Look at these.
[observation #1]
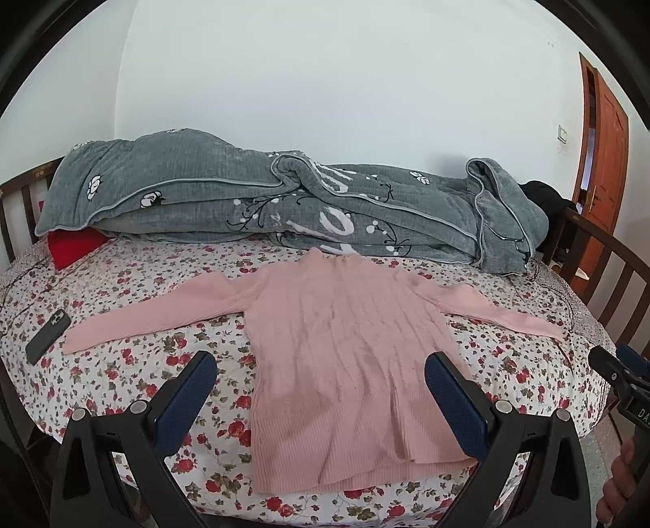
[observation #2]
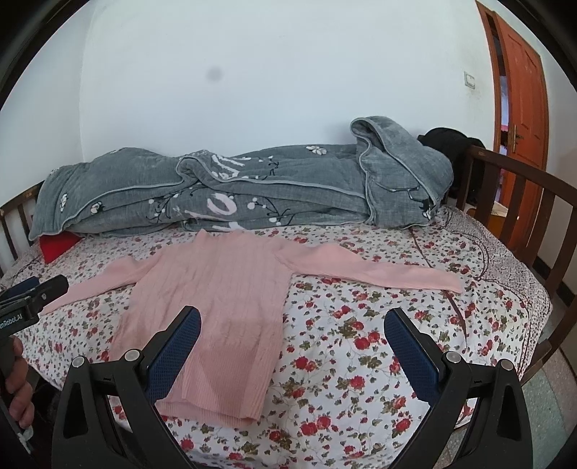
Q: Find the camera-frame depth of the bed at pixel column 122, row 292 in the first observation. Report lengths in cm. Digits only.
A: 42
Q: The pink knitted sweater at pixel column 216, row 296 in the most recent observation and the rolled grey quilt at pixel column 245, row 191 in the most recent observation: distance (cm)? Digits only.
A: 36
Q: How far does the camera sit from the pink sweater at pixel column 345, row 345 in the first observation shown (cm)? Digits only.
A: 38
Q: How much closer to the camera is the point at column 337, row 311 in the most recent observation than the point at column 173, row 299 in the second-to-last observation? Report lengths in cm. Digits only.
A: 6
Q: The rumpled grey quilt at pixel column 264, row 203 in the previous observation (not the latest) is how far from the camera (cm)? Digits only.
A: 61
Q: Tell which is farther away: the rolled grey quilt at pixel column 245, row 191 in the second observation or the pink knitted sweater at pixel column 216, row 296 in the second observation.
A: rolled grey quilt
